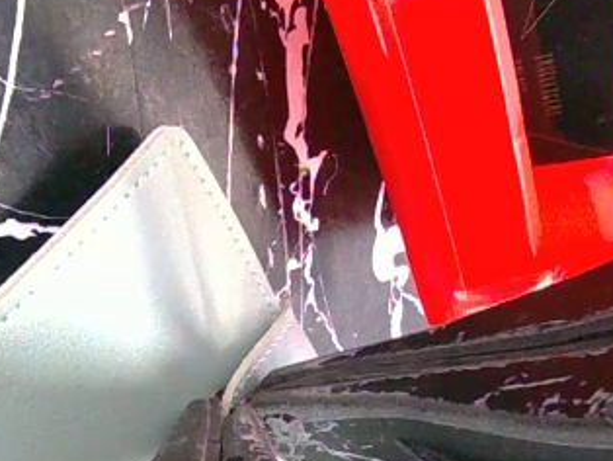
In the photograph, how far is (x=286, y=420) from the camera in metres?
0.135

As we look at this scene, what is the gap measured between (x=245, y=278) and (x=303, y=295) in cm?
3.2

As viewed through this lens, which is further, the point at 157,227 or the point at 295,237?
the point at 295,237

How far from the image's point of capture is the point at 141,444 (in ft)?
0.463

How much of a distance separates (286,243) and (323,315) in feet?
0.081

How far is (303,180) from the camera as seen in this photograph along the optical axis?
7.07 inches

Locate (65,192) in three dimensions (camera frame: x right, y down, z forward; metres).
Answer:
(-0.043, -0.007, 0.135)

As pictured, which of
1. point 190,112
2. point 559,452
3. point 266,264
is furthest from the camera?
point 266,264

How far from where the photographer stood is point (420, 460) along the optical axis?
12.2 centimetres

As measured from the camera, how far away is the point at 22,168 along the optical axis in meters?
0.128

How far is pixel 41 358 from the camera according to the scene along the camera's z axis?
0.413 feet

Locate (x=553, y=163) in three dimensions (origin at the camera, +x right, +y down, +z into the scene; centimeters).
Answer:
(5.6, -1.5, 18.5)

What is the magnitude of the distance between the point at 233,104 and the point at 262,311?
4.3 cm

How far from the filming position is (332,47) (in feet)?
0.592

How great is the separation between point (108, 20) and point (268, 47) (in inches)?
1.56

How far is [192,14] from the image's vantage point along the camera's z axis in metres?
0.150

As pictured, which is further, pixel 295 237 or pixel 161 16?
pixel 295 237

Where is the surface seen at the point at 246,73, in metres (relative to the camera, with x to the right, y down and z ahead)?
(-0.013, -0.032, 0.163)

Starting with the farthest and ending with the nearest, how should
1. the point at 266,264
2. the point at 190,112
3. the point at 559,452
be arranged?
1. the point at 266,264
2. the point at 190,112
3. the point at 559,452

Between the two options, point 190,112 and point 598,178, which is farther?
point 598,178

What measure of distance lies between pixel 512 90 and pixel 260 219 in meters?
0.058

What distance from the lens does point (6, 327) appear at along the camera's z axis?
12.1cm

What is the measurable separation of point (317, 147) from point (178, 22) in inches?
1.86
